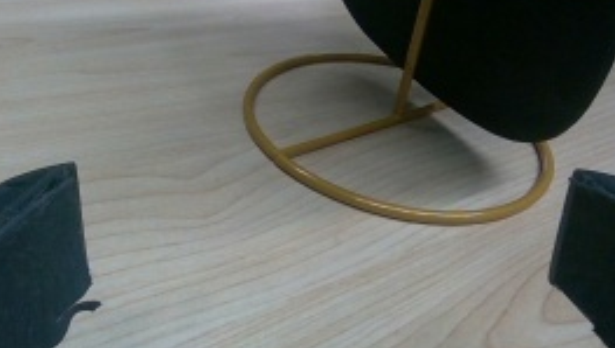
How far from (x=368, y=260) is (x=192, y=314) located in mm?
66

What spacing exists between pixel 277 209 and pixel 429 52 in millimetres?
109

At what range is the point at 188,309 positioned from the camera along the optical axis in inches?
6.14

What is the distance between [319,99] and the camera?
0.28 m

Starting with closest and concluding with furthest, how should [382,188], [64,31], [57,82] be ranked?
[382,188]
[57,82]
[64,31]

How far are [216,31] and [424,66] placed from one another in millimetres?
156

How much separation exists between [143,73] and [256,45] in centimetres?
8.3

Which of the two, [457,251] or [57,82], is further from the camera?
[57,82]

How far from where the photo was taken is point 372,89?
0.983 feet

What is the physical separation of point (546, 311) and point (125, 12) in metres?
0.31

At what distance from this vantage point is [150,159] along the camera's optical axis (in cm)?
21.4

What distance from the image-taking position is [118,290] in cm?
15.8

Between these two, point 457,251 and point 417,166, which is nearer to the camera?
point 457,251

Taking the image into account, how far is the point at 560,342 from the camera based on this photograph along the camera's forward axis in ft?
0.55

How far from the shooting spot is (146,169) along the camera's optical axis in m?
0.21

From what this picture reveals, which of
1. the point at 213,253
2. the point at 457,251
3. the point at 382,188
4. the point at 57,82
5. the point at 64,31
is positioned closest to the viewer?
the point at 213,253

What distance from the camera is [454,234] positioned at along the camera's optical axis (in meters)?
0.20

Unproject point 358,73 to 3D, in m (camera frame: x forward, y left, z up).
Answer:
(0.316, -0.031, 0.062)

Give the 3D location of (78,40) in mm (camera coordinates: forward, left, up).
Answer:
(298, 140, 82)

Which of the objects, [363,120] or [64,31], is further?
[64,31]

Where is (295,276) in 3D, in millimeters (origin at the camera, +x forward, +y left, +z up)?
(174, 4, -35)

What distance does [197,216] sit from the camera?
19.1 centimetres

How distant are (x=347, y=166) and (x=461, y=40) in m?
0.07
